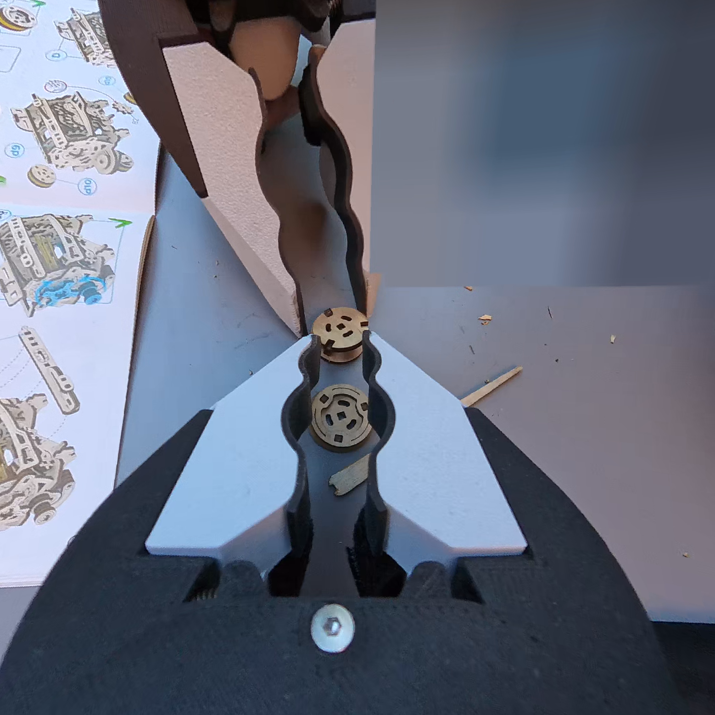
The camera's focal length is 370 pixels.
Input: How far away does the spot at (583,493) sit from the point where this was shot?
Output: Approx. 0.164 metres
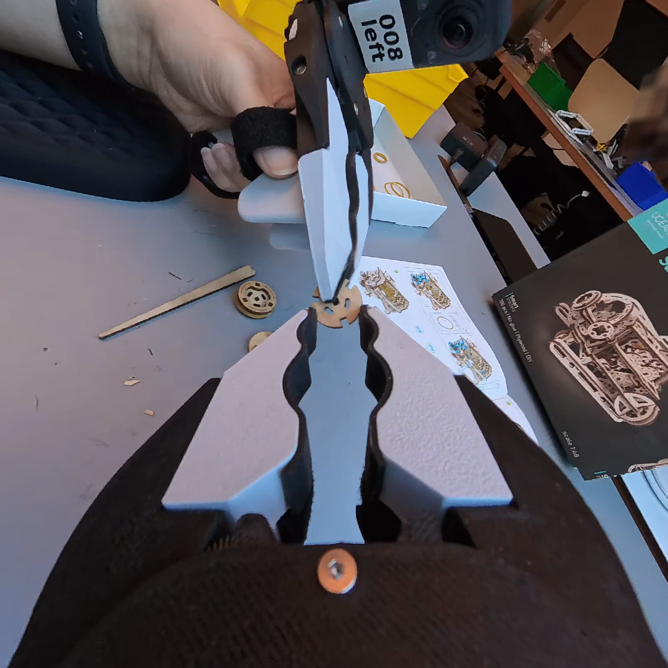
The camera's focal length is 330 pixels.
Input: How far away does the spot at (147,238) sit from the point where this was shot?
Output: Approx. 0.220 metres
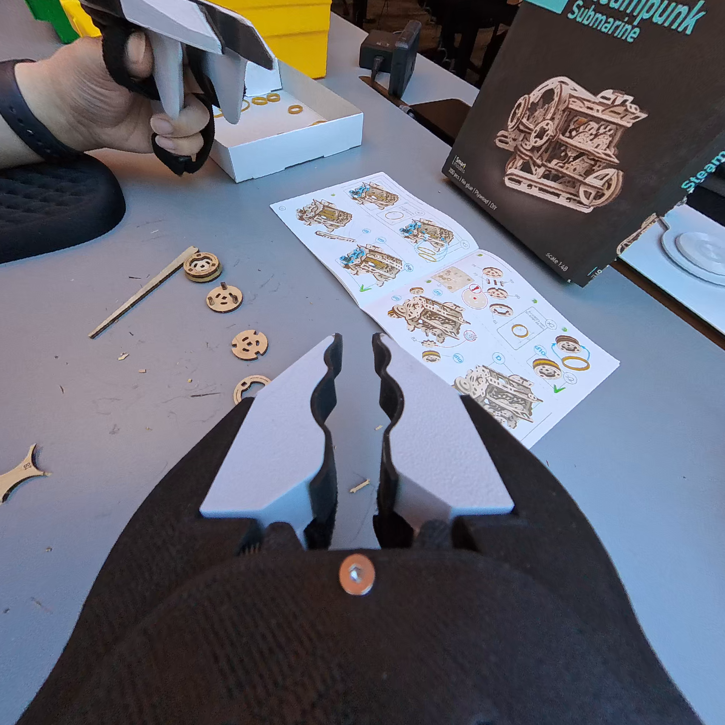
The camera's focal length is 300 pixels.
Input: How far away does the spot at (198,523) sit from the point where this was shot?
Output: Approx. 0.061 metres
